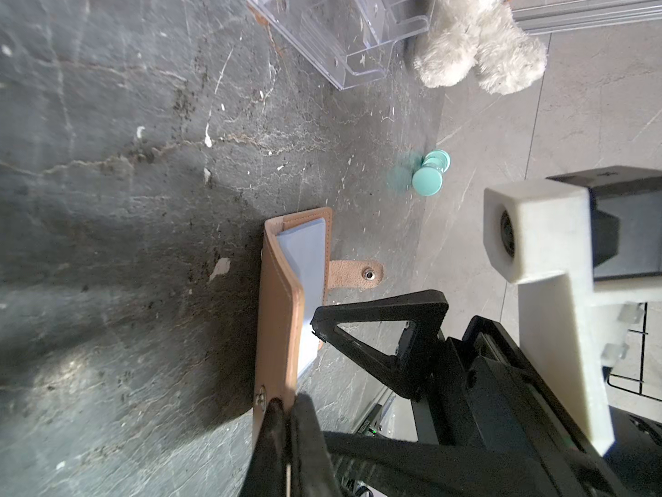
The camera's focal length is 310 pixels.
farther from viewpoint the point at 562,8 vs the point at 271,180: the point at 562,8
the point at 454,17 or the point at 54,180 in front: the point at 54,180
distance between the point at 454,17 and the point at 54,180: 37.4 centimeters
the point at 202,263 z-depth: 12.1 centimeters
